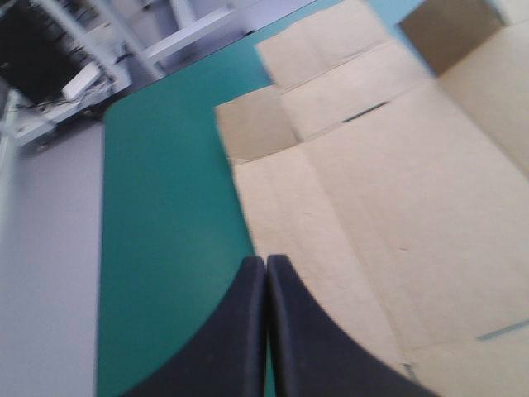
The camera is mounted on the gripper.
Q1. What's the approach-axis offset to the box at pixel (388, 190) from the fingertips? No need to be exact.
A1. Roughly 297mm

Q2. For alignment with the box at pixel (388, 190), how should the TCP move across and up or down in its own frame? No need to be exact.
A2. 135mm to the right and 93mm down

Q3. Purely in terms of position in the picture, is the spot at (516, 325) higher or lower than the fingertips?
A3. Lower

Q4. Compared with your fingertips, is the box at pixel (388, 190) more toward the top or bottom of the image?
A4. Top

